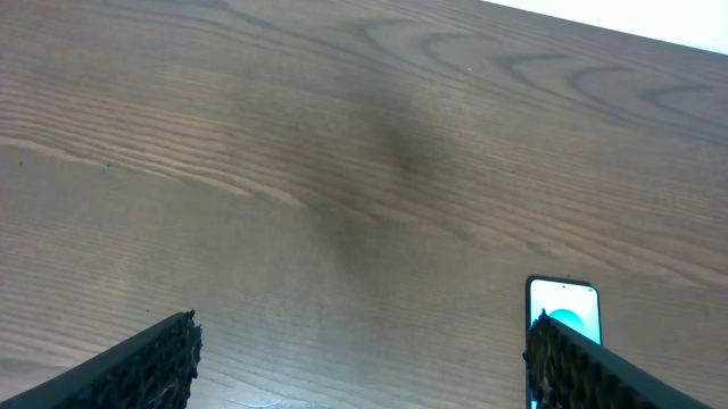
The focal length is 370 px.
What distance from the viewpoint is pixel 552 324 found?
8.6cm

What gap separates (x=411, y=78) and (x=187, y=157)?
0.910 feet

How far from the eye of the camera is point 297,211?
38.9 centimetres

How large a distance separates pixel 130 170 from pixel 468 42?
43.5cm

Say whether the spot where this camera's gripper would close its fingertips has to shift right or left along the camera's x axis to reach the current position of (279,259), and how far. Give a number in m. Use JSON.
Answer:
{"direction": "left", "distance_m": 0.087}

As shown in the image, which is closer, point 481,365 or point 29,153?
point 481,365

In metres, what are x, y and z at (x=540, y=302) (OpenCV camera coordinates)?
(0.178, 0.101, 0.377)

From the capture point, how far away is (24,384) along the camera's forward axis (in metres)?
0.317

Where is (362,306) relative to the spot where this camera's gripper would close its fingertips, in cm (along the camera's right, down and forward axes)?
(-0.4, 6.6, 26.9)

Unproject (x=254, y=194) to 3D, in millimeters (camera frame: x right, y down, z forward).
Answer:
(-119, -11, 391)

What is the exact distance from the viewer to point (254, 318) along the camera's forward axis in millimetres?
351

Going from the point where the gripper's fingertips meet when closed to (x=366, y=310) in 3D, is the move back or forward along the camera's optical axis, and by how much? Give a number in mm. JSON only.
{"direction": "forward", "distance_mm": 268}

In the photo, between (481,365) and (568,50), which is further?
(568,50)

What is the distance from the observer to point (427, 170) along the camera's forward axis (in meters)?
0.419

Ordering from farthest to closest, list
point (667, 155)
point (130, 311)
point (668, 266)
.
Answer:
point (667, 155) > point (668, 266) > point (130, 311)

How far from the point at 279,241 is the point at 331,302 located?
8.2 cm

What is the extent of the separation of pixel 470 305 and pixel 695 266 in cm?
26.9

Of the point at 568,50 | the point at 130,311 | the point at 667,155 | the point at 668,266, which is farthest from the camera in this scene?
the point at 568,50

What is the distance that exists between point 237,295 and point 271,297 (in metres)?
0.033

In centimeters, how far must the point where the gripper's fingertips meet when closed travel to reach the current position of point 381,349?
27.9

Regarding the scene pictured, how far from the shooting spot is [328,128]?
42.5 centimetres

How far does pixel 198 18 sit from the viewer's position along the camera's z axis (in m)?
0.460

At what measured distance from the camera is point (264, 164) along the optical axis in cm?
40.3

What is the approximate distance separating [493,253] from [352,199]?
16.2 centimetres

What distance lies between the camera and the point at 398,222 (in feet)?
1.298

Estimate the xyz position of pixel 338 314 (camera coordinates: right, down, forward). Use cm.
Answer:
(-2.8, 10.7, 36.0)
